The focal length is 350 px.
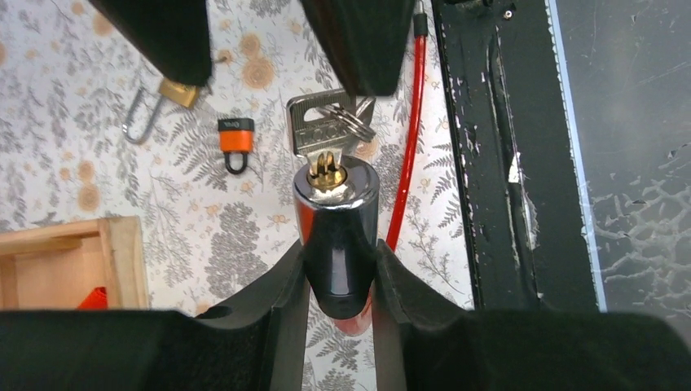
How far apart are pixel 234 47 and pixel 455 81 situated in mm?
298

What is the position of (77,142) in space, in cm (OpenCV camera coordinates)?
(-40.4, -8.6, 51.9)

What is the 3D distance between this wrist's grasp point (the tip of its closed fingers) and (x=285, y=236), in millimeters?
317

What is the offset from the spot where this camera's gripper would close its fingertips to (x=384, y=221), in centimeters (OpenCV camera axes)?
(4.8, 0.9, 28.3)

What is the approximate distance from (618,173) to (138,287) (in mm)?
611

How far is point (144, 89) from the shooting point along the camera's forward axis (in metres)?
0.500

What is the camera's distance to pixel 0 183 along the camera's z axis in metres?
0.544

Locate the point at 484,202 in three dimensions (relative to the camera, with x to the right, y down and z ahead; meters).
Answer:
(0.161, 0.004, 0.410)

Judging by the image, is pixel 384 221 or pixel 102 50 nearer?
pixel 384 221

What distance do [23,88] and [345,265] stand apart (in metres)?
0.693

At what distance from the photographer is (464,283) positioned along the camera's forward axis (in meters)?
0.412

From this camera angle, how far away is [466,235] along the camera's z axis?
41.3 centimetres

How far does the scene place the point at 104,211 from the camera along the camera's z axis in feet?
1.664

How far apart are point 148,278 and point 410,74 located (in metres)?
0.450

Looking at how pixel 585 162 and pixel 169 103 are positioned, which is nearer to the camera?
pixel 585 162

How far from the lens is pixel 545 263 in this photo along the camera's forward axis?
0.393 meters

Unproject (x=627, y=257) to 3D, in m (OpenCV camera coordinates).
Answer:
(0.307, 0.064, 0.379)

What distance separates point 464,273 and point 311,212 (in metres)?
0.359

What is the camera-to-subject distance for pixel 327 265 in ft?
0.359

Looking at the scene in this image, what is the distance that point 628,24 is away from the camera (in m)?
0.386

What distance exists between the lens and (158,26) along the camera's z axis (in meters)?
0.095

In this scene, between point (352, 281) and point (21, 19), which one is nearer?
point (352, 281)

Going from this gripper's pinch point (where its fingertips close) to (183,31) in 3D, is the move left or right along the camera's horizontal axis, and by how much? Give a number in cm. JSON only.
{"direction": "left", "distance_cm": 4.6}

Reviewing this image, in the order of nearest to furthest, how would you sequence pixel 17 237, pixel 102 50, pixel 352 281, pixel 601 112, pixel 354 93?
pixel 354 93 < pixel 352 281 < pixel 601 112 < pixel 17 237 < pixel 102 50

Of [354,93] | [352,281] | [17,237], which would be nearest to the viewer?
[354,93]

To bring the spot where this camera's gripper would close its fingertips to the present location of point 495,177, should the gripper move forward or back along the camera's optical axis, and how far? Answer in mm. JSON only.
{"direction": "forward", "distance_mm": 259}

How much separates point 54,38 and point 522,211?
0.715m
